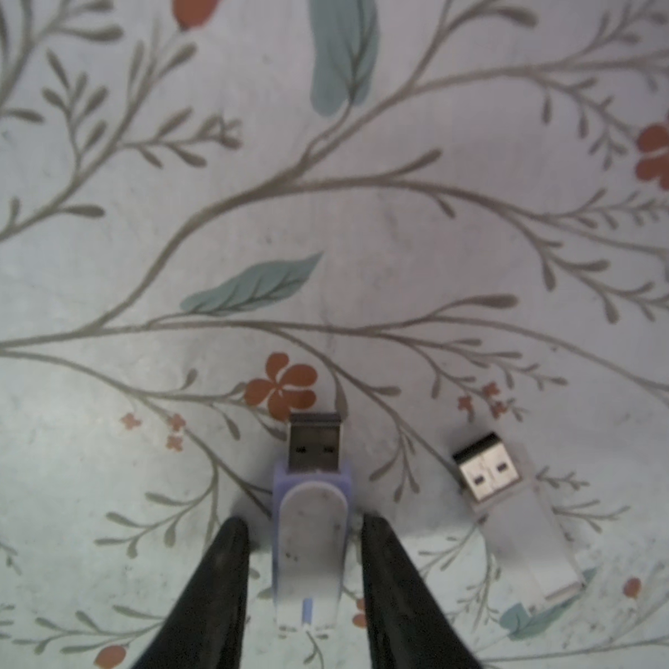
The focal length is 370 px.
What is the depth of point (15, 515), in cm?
9.1
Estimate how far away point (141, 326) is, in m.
0.078
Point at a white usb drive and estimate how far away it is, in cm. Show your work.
Location: (504, 495)
Edges: (485, 537), (550, 507)
Apparent span = sqrt((550 - 485)**2 + (537 - 507)**2) = 72 px
Physical span ~ 1.7 cm
Depth = focal length * physical span / apparent span = 370 * 1.7 / 72 = 8.7 cm
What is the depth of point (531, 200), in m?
0.075
